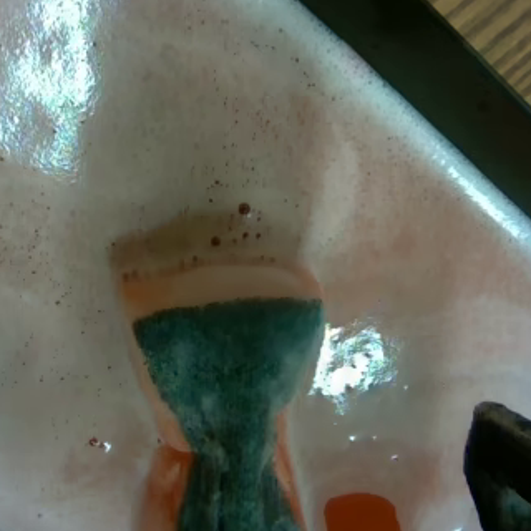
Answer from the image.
- With 10 millimeters more along my pointing direction, would I still be short of the green-and-orange sponge @ 228,385?
- yes
- lateral delta fingertips to the green-and-orange sponge @ 228,385
- right: 5 millimeters
